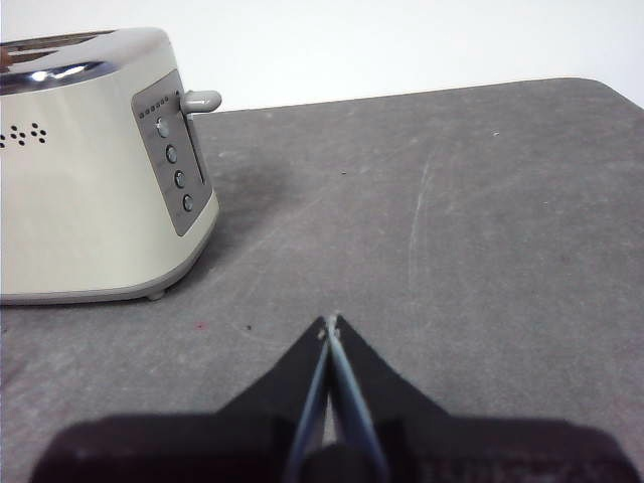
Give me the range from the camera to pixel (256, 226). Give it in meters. Roughly 0.443 meters.
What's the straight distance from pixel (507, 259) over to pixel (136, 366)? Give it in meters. Roughly 0.281 meters.
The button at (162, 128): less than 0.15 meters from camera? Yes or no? No.
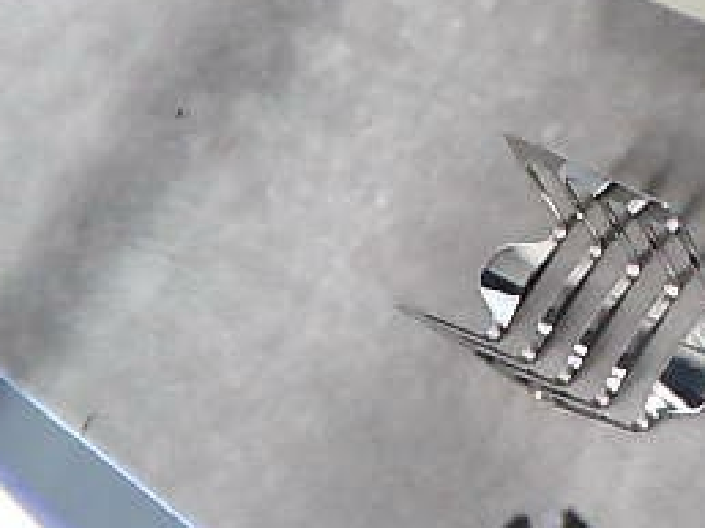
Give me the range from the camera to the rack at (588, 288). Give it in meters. Roughly 0.458 meters.
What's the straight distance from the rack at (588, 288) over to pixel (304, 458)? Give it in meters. Roughly 0.138 meters.
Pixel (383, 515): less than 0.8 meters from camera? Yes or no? Yes.
